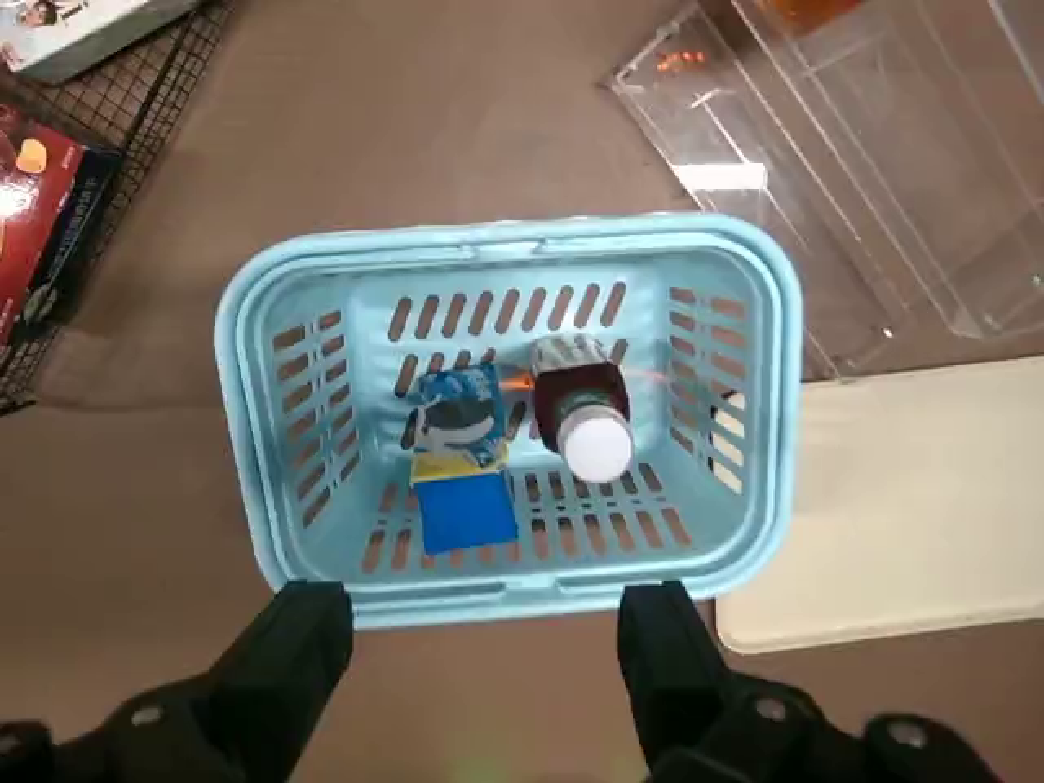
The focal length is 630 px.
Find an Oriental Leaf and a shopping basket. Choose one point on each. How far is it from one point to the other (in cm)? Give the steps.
Oriental Leaf: at (586, 413), depth ≈ 34.0 cm
Shopping basket: at (269, 269), depth ≈ 32.7 cm
Offset across the image ≈ 18.2 cm
Depth offset = 34.0 - 32.7 = 1.3 cm
Straight-line distance = √(offset across the image² + depth offset²) = √(18.2² + 1.3²) = 18.2 cm
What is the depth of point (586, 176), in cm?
49.4
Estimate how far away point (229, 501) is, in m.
0.548
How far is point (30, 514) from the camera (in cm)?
54.1
